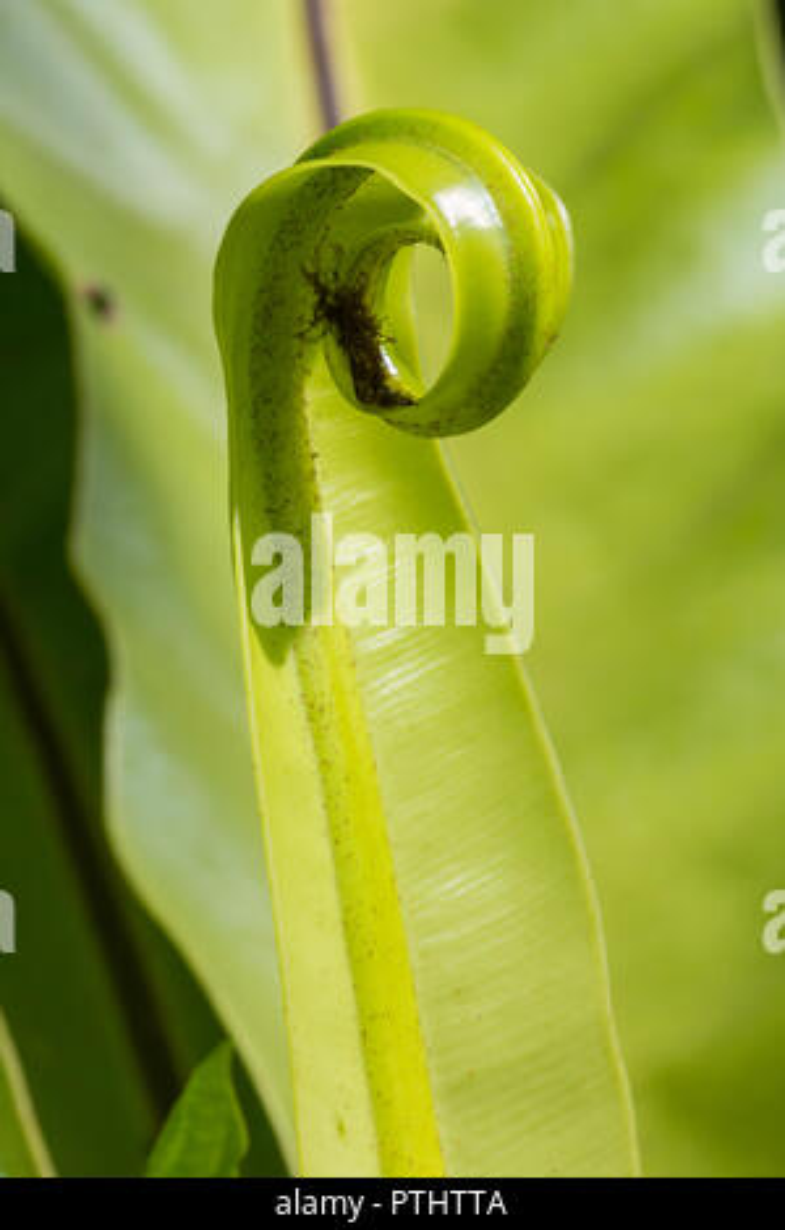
[request] How far is the green leaf blade at [202, 1126] from me, looking through this camera? Answer in a sentence.
[reply] The photo places the green leaf blade at [202, 1126] at a depth of 0.308 m.
